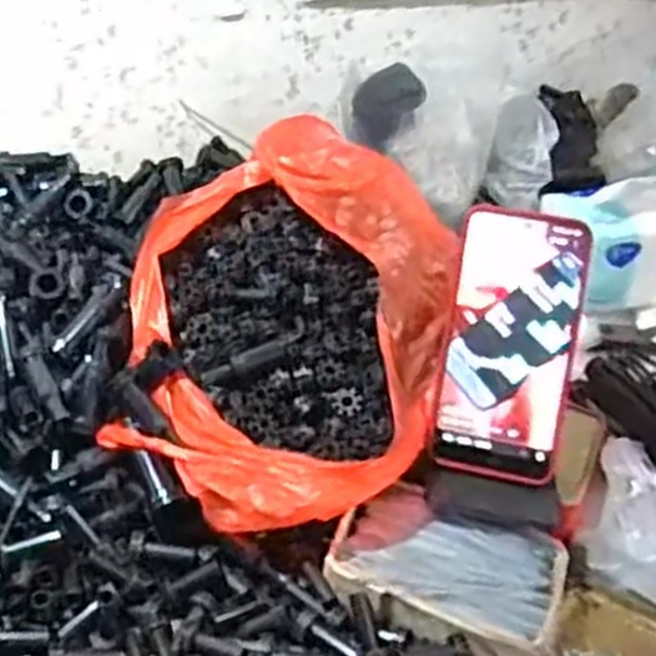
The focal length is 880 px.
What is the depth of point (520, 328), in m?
0.54
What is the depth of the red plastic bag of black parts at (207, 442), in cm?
58.8
